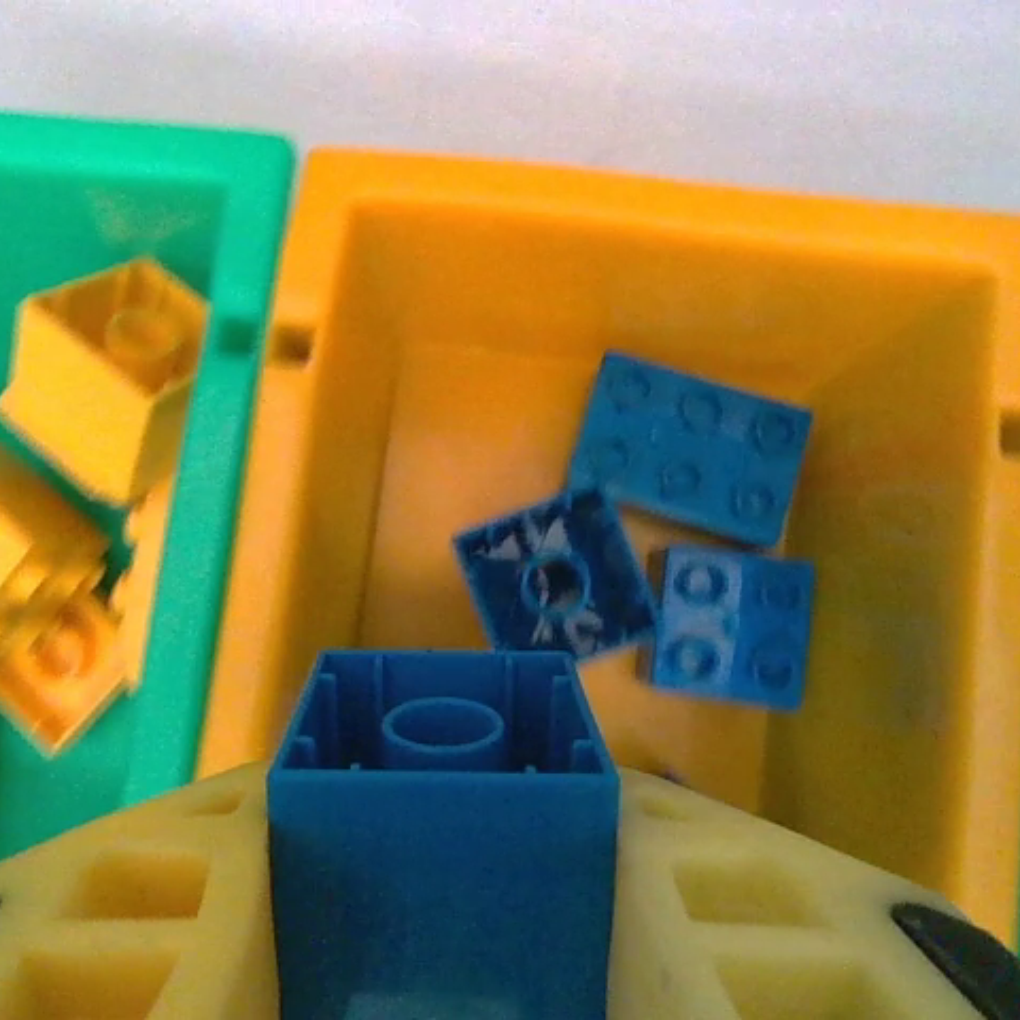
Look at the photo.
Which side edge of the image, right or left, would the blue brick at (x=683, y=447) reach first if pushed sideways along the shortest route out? Right.
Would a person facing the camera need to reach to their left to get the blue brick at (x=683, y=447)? Yes.
